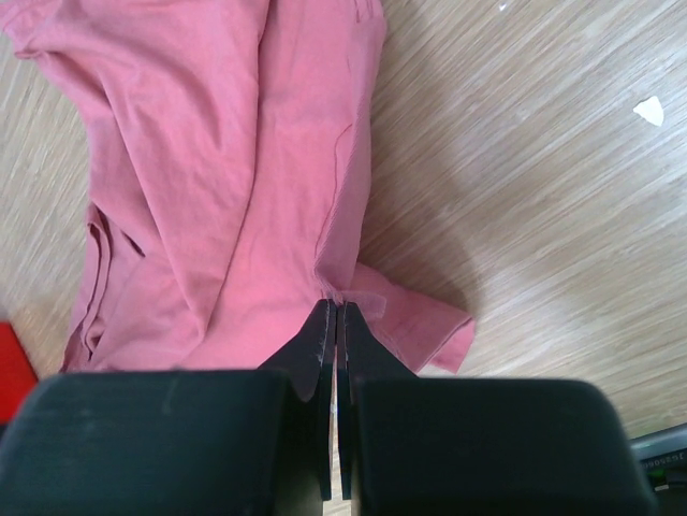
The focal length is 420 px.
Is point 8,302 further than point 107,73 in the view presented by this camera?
Yes

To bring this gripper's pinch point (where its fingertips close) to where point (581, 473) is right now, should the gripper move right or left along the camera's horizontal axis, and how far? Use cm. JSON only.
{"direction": "right", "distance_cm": 2.0}

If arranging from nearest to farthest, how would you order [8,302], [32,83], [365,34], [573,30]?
[573,30] < [365,34] < [32,83] < [8,302]

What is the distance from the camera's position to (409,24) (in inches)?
9.29

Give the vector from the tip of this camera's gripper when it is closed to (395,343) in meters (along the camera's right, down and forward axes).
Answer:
(0.032, 0.032, 0.094)

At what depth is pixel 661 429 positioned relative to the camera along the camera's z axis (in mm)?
236

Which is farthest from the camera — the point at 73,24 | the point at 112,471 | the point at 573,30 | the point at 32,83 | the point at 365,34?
the point at 32,83

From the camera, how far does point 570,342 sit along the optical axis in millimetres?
245

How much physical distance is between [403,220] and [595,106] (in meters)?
0.119

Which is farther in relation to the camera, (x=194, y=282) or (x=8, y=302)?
(x=8, y=302)

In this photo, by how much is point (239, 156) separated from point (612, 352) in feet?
0.864

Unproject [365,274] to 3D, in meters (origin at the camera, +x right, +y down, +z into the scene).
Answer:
(0.013, 0.011, 0.269)

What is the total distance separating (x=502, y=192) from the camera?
9.41 inches

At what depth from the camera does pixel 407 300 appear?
266mm

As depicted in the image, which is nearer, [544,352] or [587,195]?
[587,195]

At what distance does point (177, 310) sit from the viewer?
360mm

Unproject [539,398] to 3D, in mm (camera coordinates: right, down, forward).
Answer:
(16, 11, 34)

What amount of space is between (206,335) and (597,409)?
0.363 metres

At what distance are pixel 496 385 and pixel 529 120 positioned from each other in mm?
224

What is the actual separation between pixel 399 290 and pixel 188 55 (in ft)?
0.718

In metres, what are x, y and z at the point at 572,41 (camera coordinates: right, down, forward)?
(0.113, -0.107, 0.206)

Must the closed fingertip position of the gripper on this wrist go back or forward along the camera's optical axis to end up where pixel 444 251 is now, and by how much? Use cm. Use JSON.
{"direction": "forward", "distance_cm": 11.4}

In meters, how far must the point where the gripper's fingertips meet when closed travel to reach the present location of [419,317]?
0.116

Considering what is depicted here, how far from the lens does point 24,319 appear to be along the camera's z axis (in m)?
0.526

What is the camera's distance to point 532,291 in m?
0.247

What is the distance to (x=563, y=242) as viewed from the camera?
232 mm

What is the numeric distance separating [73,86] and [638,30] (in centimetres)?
38.5
